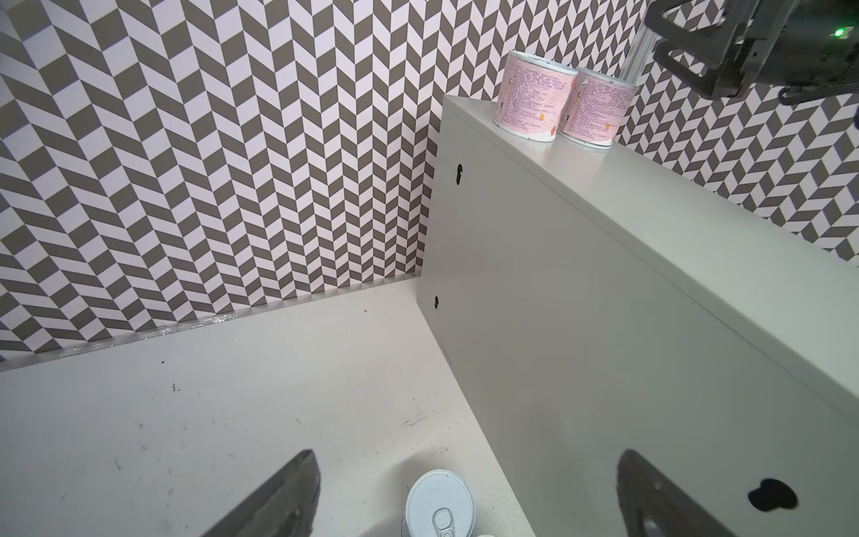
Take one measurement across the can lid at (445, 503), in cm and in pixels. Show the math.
Physical span ≈ 7.3 cm
Edges: (406, 503), (474, 503)
Apparent span = 474 - 406 = 68 px
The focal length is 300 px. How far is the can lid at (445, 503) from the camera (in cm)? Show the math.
Distance from the camera = focal length × physical span / apparent span = 300 × 7.3 / 68 = 32.2 cm
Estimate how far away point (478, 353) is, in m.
0.420
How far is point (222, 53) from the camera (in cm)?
35.1
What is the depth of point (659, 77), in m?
0.654
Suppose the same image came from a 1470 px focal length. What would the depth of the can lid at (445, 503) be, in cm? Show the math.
Distance from the camera = focal length × physical span / apparent span = 1470 × 7.3 / 68 = 157.8 cm
